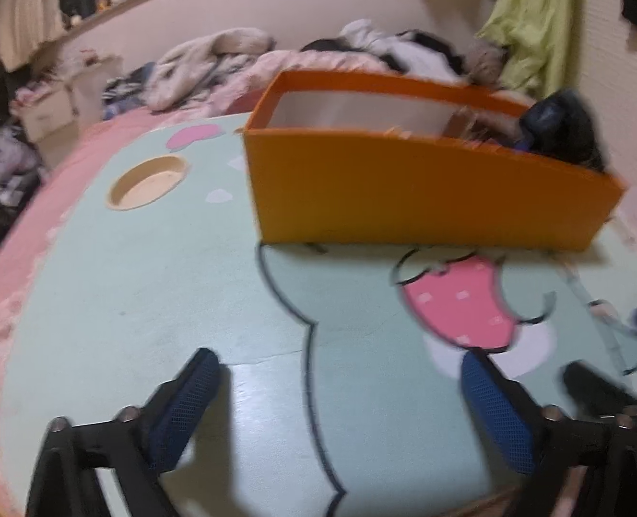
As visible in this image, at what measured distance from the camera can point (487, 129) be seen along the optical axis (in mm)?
211

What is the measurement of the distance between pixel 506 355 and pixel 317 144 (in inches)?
5.75

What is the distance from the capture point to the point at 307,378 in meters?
0.124

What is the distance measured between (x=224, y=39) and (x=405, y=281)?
1.166m

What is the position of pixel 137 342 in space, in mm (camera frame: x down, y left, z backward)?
(43, 96, -129)

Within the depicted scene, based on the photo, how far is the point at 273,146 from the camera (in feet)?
0.433

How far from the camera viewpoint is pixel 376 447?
0.338 feet

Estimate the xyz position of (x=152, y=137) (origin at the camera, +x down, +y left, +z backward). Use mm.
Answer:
(-143, 197, -287)

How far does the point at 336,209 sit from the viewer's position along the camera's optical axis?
161 mm

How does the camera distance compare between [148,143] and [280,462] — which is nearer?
[280,462]

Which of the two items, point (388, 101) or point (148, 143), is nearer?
point (388, 101)

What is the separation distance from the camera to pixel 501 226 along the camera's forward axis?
166 millimetres

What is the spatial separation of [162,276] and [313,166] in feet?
0.353

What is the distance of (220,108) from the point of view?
50.3 centimetres

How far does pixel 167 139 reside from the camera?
0.280 m

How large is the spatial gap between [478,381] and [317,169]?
120 mm

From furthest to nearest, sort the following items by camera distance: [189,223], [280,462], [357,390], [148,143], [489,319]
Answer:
[148,143], [189,223], [489,319], [357,390], [280,462]

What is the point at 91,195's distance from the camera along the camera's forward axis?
21.3cm

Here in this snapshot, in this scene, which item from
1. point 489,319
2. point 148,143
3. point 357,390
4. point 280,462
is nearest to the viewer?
point 280,462

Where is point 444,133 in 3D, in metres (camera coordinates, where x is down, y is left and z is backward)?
(-0.115, -0.112, -0.234)

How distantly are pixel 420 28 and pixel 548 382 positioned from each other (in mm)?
1407

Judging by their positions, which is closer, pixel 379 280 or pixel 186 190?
pixel 379 280

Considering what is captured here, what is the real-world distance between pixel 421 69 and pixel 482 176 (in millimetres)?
944
